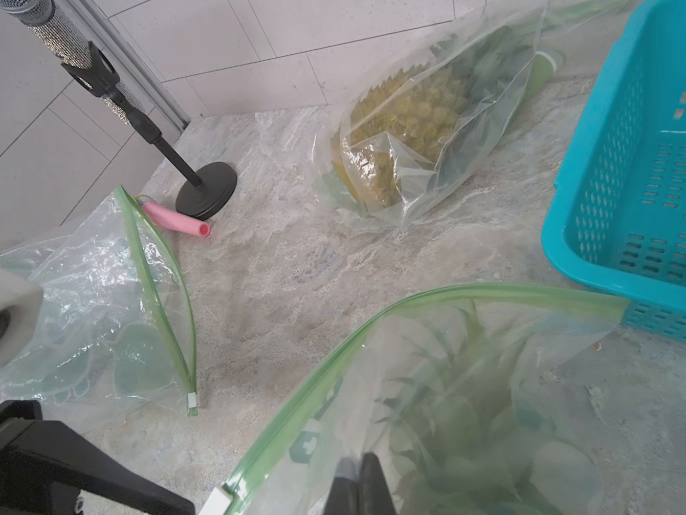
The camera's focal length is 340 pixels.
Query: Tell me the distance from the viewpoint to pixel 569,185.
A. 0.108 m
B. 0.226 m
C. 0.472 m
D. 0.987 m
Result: B
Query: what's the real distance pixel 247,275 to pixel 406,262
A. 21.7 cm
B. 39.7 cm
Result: A
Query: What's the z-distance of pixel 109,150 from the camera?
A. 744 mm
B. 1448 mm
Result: A
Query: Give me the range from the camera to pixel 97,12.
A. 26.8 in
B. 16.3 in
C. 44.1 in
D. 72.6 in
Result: A
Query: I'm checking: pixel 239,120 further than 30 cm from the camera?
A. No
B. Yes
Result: B
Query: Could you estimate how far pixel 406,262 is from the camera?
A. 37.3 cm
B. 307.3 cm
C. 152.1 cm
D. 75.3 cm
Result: A
